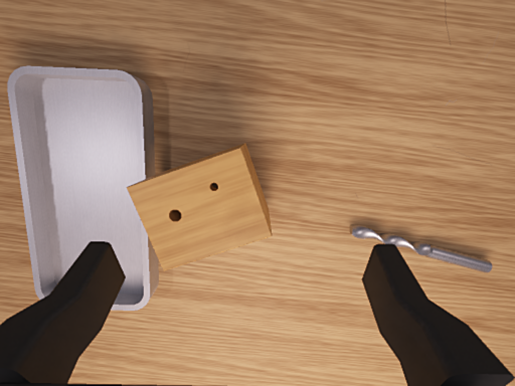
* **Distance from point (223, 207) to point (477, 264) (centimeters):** 23
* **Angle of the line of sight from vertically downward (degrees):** 12
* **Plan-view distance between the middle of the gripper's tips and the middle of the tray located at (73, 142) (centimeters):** 13
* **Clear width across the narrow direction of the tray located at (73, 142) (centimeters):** 9
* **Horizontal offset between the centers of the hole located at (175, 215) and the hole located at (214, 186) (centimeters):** 3
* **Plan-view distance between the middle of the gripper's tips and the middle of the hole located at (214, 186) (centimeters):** 3
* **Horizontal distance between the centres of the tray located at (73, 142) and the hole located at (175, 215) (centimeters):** 8
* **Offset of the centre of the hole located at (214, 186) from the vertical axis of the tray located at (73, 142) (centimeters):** 11
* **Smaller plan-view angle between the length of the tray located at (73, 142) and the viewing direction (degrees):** 1
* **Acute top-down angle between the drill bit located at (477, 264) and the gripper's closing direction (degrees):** 15
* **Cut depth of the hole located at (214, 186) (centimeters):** 1
